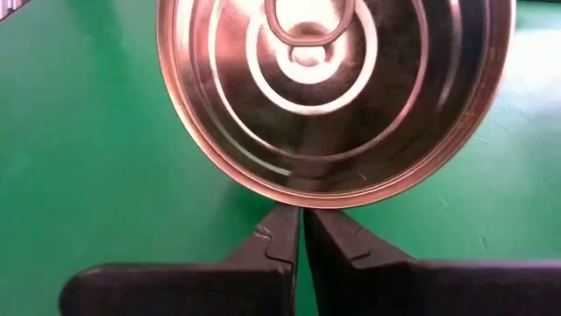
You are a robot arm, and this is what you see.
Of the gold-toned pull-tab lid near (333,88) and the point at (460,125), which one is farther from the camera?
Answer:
gold-toned pull-tab lid near (333,88)
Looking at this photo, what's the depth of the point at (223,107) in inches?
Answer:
4.2
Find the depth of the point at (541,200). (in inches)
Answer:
5.7
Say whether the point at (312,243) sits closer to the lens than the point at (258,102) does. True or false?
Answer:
True
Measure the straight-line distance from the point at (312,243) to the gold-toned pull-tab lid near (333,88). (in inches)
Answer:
2.3
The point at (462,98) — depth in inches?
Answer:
3.6
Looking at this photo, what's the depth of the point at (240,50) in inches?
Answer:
4.3
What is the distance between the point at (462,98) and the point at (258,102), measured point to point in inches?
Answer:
2.8
